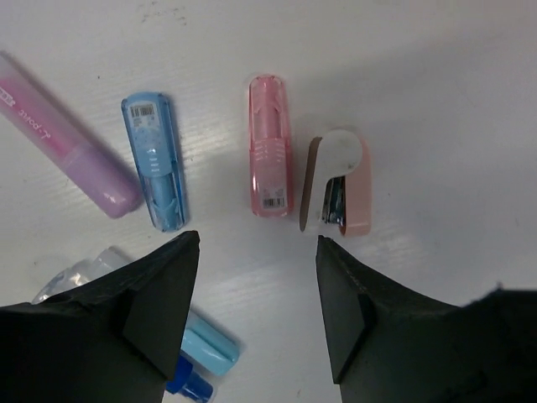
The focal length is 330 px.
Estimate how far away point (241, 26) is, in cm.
19.2
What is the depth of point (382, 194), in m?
0.217
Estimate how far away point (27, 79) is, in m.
0.193
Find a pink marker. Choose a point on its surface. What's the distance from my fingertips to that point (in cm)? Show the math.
Where the fingertips would meet: at (255, 241), depth ≈ 14.9 cm
Pink marker: at (23, 105), depth ≈ 18.3 cm
Forward = object depth - fingertip depth = 18.3 - 14.9 = 3.4 cm
Right of the fingertips ≈ -13.2 cm
Down from the fingertips ≈ -7.2 cm
Distance = √(forward² + right² + down²) = √(3.4² + (-13.2)² + (-7.2)²) = 15.4 cm
